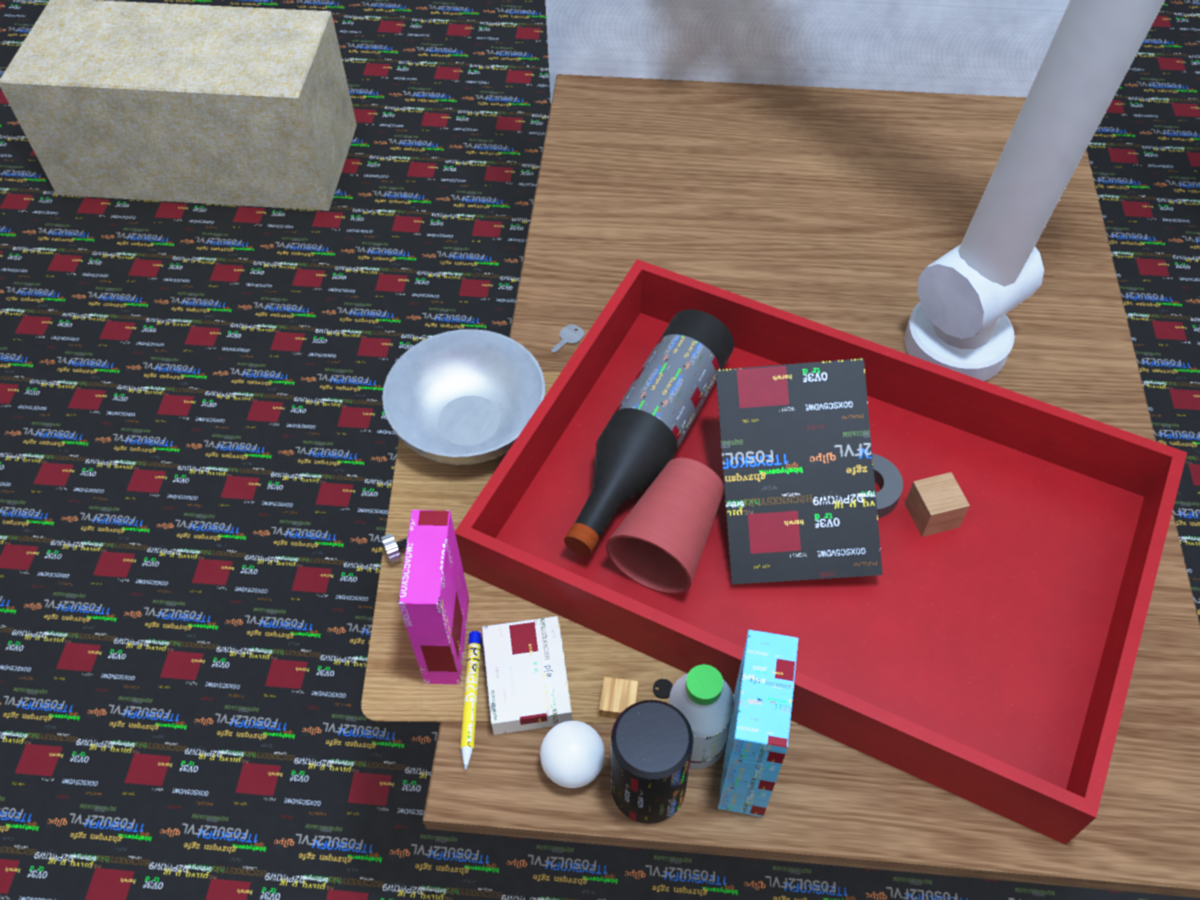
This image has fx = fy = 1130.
From the can @ (650,760) to the surface at (99,516) it is 1467 millimetres.
The bowl @ (463,395) sits 1252 millimetres from the camera.
From where the picture was taken, the box @ (526,675) is about 1034 millimetres away.
The estimated depth of the can @ (650,760) from the camera is 893 millimetres.
Of the two, the key @ (569,337) and the surface at (99,516), the farther is the surface at (99,516).
In camera coordinates, the surface at (938,651) has a depth of 1072 millimetres.
